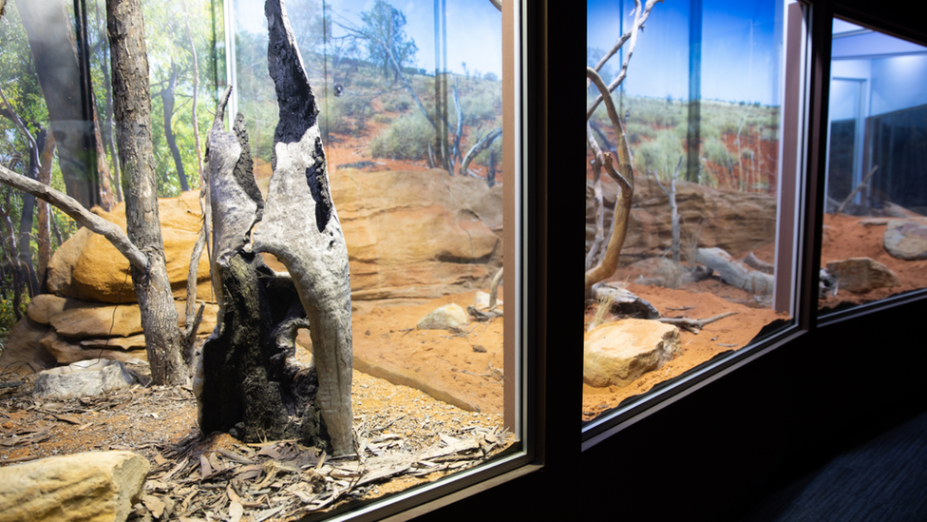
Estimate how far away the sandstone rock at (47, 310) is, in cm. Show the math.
Edge pixels: (26, 308), (65, 308)
Actual span ≈ 10.6 cm
Apparent span = 65 − 26 = 39 px
Focal length ≈ 480 px
Distance from the camera = focal length × actual span ÷ apparent span = 480 × 10.6 ÷ 39 = 130.5 cm
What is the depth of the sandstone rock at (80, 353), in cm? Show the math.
Edge pixels: (40, 339), (146, 360)
Actual span ≈ 32.1 cm
Apparent span = √((146 − 40)² + (360 − 339)²) = 108 px
Distance from the camera = focal length × actual span ÷ apparent span = 480 × 32.1 ÷ 108 = 142.7 cm
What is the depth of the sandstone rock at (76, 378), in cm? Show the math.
Edge pixels: (33, 393), (132, 377)
Actual span ≈ 29.2 cm
Apparent span = √((132 − 33)² + (393 − 377)²) = 100 px
Distance from the camera = focal length × actual span ÷ apparent span = 480 × 29.2 ÷ 100 = 140.2 cm
